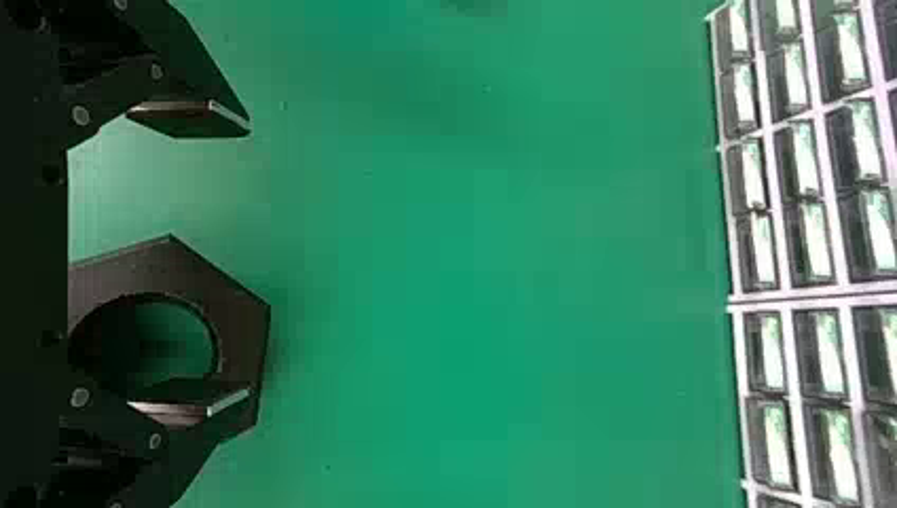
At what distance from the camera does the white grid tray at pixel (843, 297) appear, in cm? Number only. 36.6
